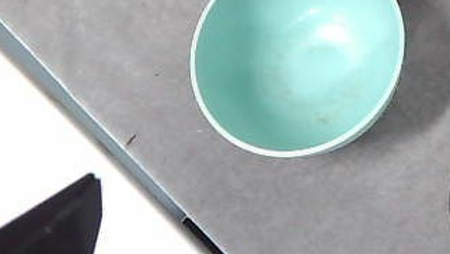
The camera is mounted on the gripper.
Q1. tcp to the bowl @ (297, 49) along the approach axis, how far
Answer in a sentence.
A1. Moving straight along its axis, the tool tip reaches the level of the bowl @ (297, 49) after 25.9 cm.

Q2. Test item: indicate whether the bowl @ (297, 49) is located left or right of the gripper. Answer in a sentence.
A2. Compared with the jaws, the bowl @ (297, 49) is off to the right.

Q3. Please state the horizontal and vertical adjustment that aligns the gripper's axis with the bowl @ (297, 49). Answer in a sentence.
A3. Aligning the claw with the bowl @ (297, 49) in the end effector's frame takes 1.3 cm right and 7.5 cm down.

